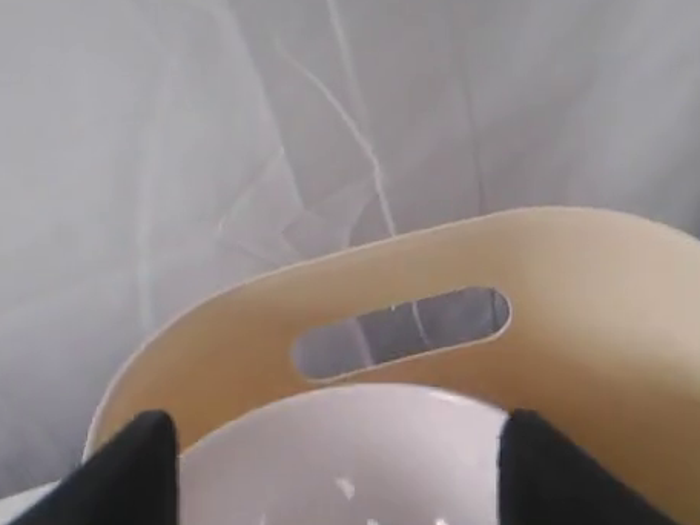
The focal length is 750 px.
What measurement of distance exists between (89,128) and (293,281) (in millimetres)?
159

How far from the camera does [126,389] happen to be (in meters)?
0.218

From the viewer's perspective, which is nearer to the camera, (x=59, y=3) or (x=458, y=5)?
(x=59, y=3)

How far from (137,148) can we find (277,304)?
0.151m

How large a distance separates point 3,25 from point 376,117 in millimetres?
172

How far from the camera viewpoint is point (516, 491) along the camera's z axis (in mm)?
105

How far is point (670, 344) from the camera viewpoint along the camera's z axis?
0.752 ft

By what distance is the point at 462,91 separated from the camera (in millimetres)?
381

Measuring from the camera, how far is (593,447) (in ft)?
0.910

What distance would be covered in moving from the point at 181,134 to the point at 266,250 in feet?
0.273

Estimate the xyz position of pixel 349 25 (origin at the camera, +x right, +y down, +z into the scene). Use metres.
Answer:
(0.000, -0.108, 0.347)

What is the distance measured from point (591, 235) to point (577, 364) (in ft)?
0.168

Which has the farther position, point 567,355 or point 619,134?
point 619,134

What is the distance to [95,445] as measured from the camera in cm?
20.8

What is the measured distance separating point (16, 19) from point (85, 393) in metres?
0.218

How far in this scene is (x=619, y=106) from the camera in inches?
16.10

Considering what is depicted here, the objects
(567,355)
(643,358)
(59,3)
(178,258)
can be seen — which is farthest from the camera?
(178,258)

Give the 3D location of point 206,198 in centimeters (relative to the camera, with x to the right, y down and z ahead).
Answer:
(-7.3, -3.2, 38.1)

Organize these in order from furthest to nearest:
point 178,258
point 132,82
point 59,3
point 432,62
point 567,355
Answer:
point 178,258 → point 432,62 → point 132,82 → point 59,3 → point 567,355

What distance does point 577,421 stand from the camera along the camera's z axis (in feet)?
0.907

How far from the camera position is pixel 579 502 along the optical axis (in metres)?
0.088

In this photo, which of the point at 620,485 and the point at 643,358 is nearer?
the point at 620,485

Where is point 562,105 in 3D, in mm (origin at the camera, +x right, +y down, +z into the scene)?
(111, -82, 400)
